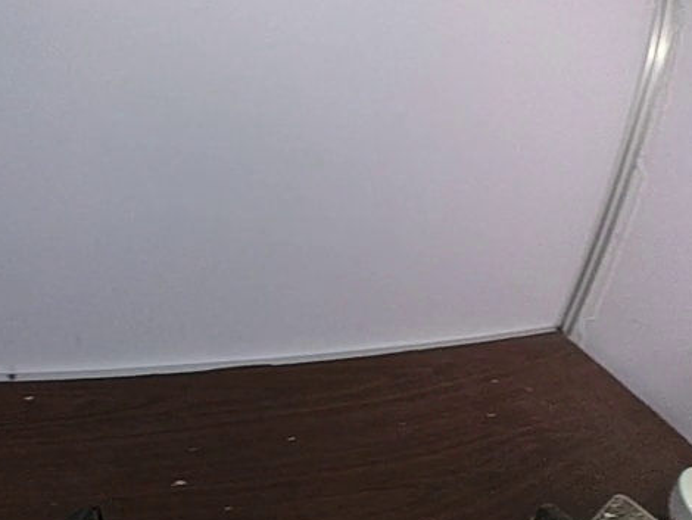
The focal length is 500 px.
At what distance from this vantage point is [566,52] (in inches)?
26.67

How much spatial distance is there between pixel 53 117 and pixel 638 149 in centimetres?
92.5

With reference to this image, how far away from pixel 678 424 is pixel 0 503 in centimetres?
99.6

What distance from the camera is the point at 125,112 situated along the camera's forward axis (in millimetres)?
467

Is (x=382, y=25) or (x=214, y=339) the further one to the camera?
(x=214, y=339)

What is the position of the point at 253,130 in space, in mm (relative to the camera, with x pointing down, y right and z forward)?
(-146, -102, 537)

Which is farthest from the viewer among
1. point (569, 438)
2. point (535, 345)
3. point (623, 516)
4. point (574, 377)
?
point (535, 345)

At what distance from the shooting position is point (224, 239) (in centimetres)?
57.6

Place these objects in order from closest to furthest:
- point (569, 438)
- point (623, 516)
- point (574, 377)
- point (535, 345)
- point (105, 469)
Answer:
point (105, 469)
point (623, 516)
point (569, 438)
point (574, 377)
point (535, 345)

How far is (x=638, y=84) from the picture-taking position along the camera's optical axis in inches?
30.54

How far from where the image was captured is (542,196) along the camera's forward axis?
78.0 cm

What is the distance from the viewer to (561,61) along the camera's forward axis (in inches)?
26.78

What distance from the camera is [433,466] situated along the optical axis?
0.525 meters

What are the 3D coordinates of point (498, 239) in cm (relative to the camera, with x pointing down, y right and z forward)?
(-3.4, 24.5, 77.3)

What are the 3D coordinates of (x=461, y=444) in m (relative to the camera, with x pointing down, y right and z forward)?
(0.224, 0.145, 0.571)

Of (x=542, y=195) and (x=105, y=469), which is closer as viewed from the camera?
(x=105, y=469)

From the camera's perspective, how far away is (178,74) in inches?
18.69

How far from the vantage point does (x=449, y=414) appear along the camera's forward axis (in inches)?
24.46

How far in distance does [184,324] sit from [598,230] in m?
0.763

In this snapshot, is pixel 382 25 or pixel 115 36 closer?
pixel 115 36

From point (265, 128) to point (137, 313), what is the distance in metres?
0.268

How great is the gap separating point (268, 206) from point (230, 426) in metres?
0.259

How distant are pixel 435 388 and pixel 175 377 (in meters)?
0.348
